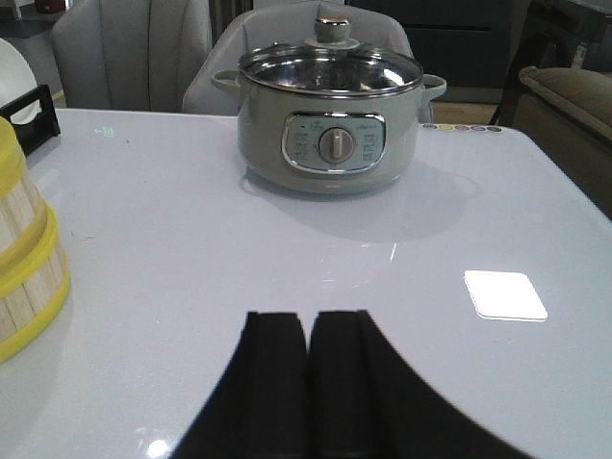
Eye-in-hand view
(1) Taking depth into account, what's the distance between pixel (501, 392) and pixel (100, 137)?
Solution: 65.9 cm
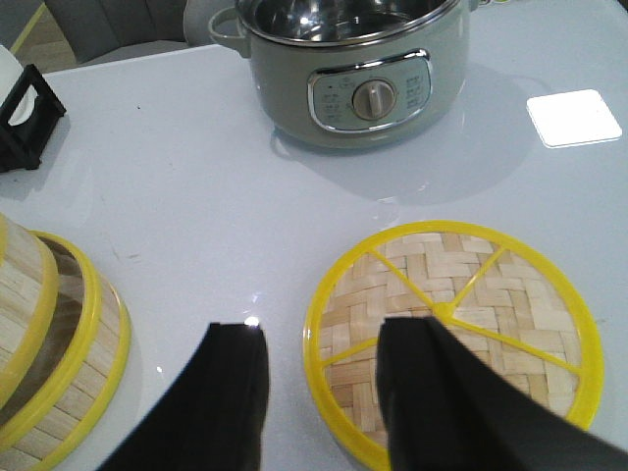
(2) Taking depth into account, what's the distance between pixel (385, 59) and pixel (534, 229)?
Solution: 20.6 cm
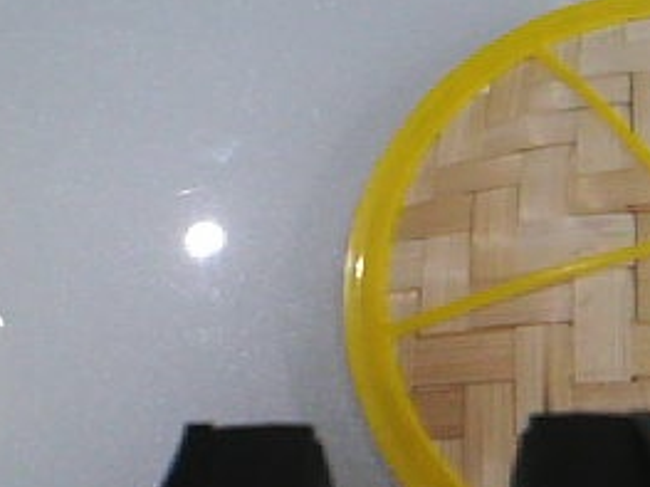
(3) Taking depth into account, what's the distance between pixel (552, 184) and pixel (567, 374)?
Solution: 6.2 cm
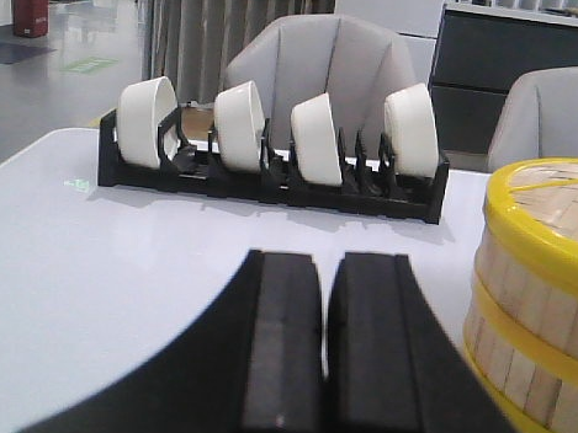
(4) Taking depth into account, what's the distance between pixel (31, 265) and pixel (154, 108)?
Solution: 23.3 cm
